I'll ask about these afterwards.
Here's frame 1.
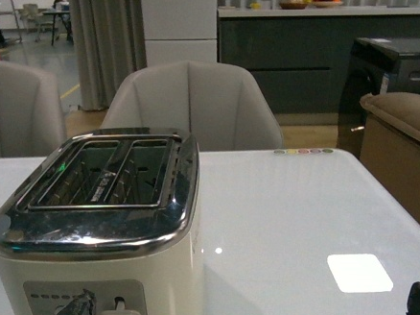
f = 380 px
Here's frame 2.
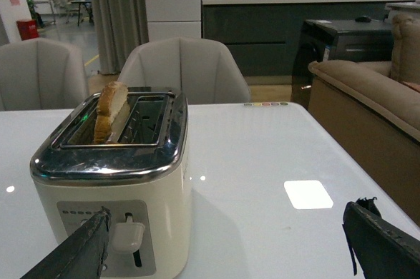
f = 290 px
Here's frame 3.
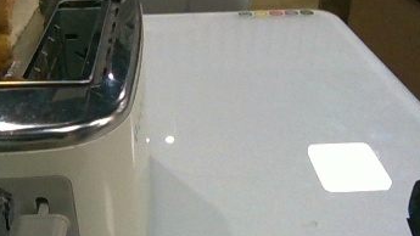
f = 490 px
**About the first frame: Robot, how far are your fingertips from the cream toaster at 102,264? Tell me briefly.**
0.166 metres from the fingertips.

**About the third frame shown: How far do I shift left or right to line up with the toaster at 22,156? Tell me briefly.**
Just about 0.074 metres to the left.

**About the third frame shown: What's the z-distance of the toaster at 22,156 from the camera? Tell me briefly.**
The toaster at 22,156 sits about 0.250 metres away.

